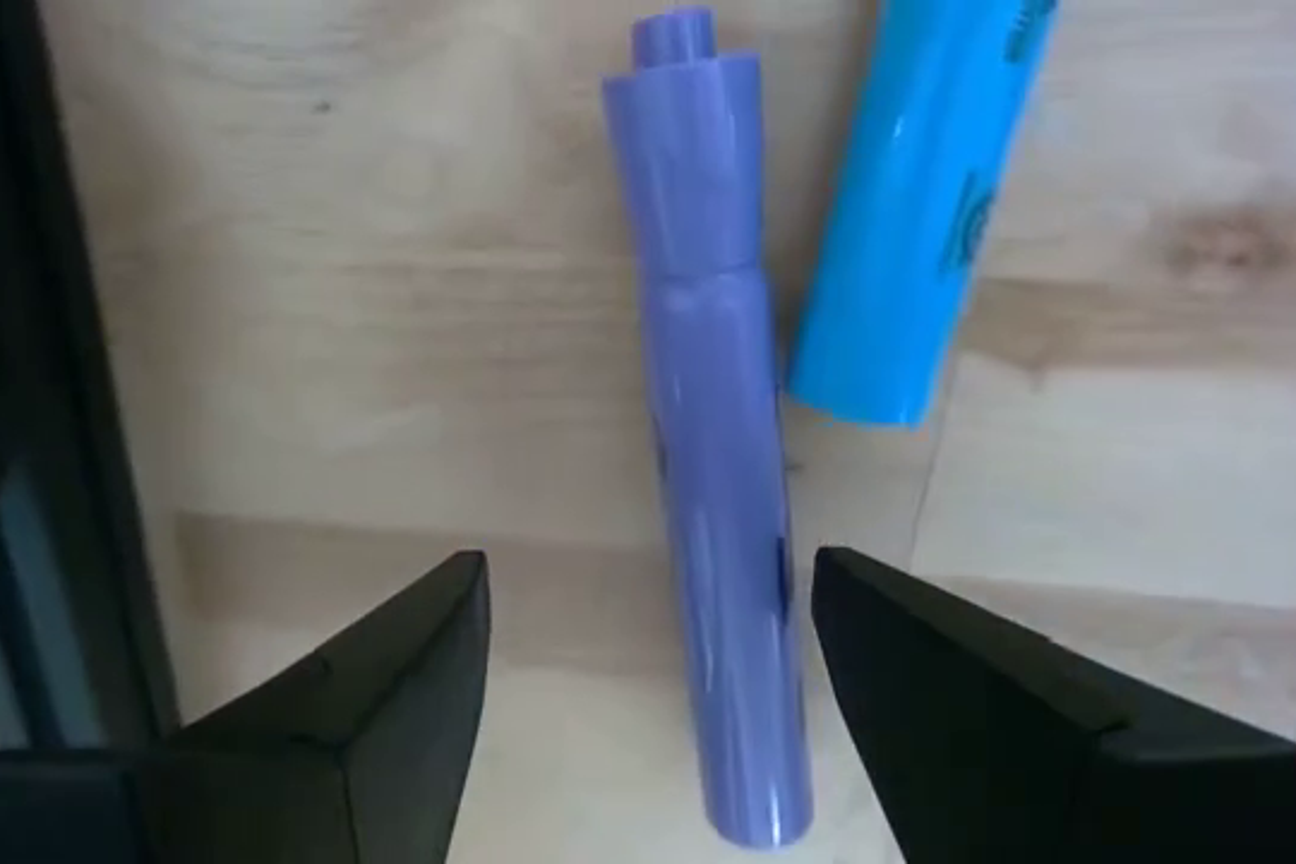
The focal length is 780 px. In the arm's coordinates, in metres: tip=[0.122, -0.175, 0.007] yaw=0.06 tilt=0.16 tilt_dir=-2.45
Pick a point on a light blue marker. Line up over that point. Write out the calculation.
Light blue marker: pixel (920, 217)
Going straight down, the gripper lands at: (646, 530)
Offset right in the picture ≈ 0.030 m
Offset up in the picture ≈ 0.049 m
Picture right, in the arm's axes = (cos(yaw), sin(yaw)) = (cos(0.06), sin(0.06)) = (0.998, 0.060)
Picture up, in the arm's axes = (-sin(yaw), cos(yaw)) = (-0.060, 0.998)
Move = offset right · picture right + offset up · picture up = 0.030 · (0.998, 0.060) + 0.049 · (-0.060, 0.998) = (0.027, 0.051) m
New position = tip + move = (0.122, -0.175) + (0.027, 0.051) = (0.149, -0.124) m
Distance to move = √(0.027² + 0.051²) = 0.058 m
Lined up before the move (within 0.02 m)? 0.058 ≥ 0.02, so no
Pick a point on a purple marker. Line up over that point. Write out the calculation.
Purple marker: pixel (711, 529)
Going straight down, the gripper lands at: (646, 530)
Offset right in the picture ≈ 0.009 m
Offset up in the picture ≈ 0.011 m
Picture right, in the arm's axes = (cos(yaw), sin(yaw)) = (cos(0.06), sin(0.06)) = (0.998, 0.060)
Picture up, in the arm's axes = (-sin(yaw), cos(yaw)) = (-0.060, 0.998)
Move = offset right · picture right + offset up · picture up = 0.009 · (0.998, 0.060) + 0.011 · (-0.060, 0.998) = (0.008, 0.012) m
New position = tip + move = (0.122, -0.175) + (0.008, 0.012) = (0.130, -0.163) m
Distance to move = √(0.008² + 0.012²) = 0.014 m
Lined up before the move (within 0.02 m)? 0.014 < 0.02, so yes
